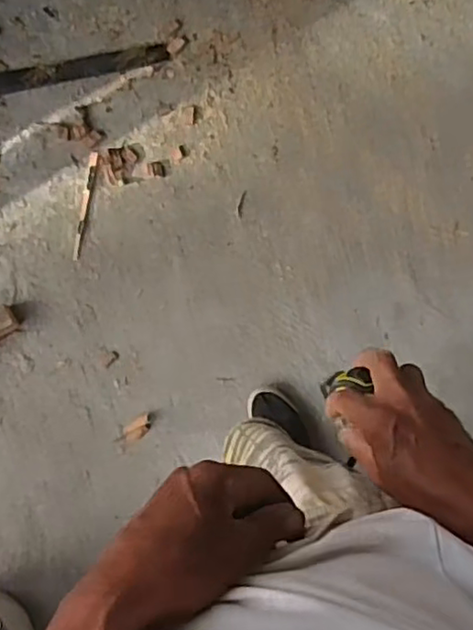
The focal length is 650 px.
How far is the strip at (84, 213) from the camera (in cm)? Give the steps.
Edge pixels: (96, 152), (74, 261)
Real size ~ 23.5 cm
Size in pixels = sqrt((96 - 74)**2 + (261 - 152)**2) = 111 px
Depth = focal length * real size / size in pixels = 650 * 23.5 / 111 = 137.6 cm
